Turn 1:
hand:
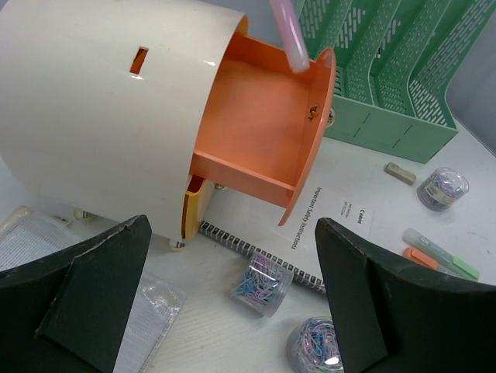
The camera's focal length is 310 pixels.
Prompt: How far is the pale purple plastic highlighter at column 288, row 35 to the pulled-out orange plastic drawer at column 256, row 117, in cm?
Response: 9.2 centimeters

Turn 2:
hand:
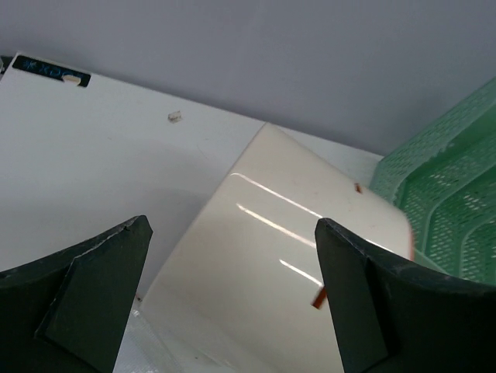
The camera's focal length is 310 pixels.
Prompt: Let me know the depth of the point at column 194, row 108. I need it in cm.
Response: 57.8 centimeters

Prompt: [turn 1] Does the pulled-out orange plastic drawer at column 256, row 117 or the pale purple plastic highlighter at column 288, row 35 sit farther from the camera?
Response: The pulled-out orange plastic drawer

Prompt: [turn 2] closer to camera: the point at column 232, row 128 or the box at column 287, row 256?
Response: The box at column 287, row 256

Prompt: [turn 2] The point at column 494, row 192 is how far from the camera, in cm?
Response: 61.6 centimeters

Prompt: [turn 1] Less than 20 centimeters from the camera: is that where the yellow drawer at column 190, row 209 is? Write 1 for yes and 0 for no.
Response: 0

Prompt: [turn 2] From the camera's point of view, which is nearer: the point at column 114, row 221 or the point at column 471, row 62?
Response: The point at column 114, row 221

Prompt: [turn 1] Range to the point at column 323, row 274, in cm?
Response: 13.6 centimeters

